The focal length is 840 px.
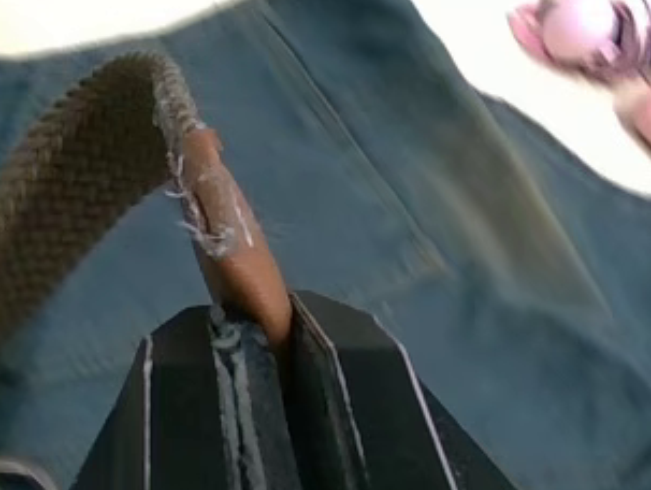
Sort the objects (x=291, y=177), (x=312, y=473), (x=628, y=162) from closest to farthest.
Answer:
(x=312, y=473)
(x=291, y=177)
(x=628, y=162)

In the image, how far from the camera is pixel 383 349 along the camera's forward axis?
0.077 meters

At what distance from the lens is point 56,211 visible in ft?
0.437

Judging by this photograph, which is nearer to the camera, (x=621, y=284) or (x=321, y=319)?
(x=321, y=319)

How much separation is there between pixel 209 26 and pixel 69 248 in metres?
0.250

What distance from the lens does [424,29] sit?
0.422 m

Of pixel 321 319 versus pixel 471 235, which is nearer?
pixel 321 319

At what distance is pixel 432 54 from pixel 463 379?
0.622 ft

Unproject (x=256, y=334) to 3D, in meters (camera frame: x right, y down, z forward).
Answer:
(-0.007, 0.008, 0.079)

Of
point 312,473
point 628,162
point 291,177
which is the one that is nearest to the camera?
point 312,473

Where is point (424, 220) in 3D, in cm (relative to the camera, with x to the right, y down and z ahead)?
(3.7, -0.9, 33.7)

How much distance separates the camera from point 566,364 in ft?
0.994

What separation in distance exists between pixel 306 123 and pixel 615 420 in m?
0.162

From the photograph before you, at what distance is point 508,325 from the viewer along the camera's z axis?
305mm

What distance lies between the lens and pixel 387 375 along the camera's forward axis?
0.073 meters

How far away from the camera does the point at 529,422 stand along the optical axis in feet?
0.913

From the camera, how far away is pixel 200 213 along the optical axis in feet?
0.285

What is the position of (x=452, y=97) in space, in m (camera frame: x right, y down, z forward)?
(0.058, -0.069, 0.409)

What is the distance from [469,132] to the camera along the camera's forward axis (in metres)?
0.402

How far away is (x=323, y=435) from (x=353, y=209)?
257 mm

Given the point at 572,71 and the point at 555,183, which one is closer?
the point at 555,183

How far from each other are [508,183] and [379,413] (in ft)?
1.073

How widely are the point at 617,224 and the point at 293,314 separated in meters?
0.350
